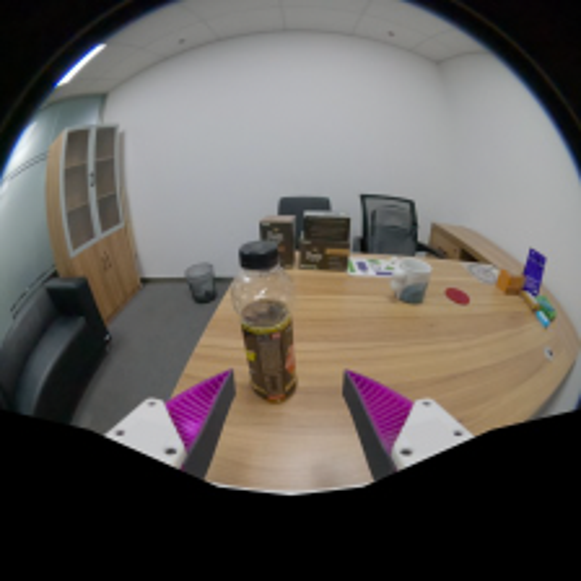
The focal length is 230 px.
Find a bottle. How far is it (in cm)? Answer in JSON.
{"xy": [263, 294], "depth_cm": 21.8}
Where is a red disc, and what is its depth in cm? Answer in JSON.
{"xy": [457, 294], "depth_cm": 55.6}
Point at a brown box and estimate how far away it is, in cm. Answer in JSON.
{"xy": [278, 229], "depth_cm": 64.1}
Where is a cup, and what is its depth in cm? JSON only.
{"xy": [411, 278], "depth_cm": 49.8}
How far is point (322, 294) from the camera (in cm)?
57.1
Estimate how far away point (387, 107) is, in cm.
126.3
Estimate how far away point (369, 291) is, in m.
0.580
